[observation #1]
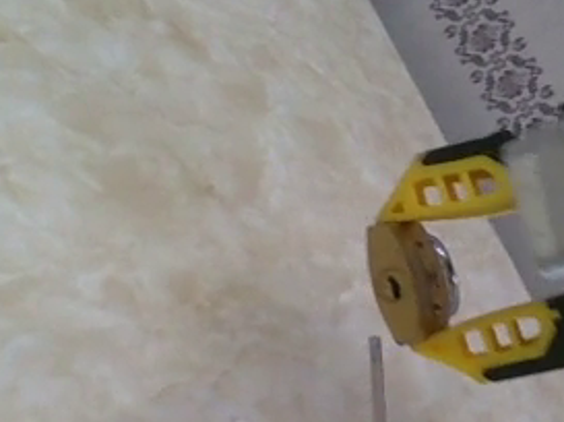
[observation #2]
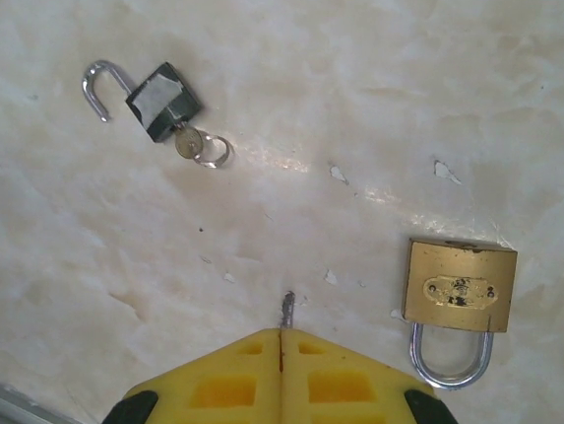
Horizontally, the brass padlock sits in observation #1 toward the right.
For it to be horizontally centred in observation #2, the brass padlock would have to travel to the left.
